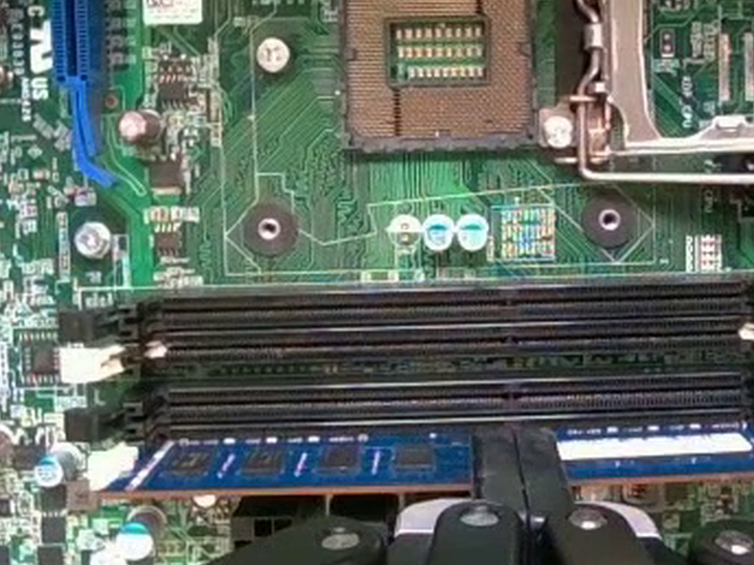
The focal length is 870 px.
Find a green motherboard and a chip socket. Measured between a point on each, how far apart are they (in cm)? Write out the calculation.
Green motherboard: pixel (283, 141), depth: about 19.1 cm
Chip socket: pixel (439, 60), depth: about 18.9 cm
Gap in the image plane: about 3.8 cm
Depth gap = 19.1 - 18.9 = 0.2 cm
Total distance = sqrt(gap in the image plane^2 + depth gap^2) = sqrt(3.8^2 + 0.2^2) = 3.8 cm
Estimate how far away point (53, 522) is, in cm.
19.4
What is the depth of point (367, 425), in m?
0.186
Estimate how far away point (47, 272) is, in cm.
19.2
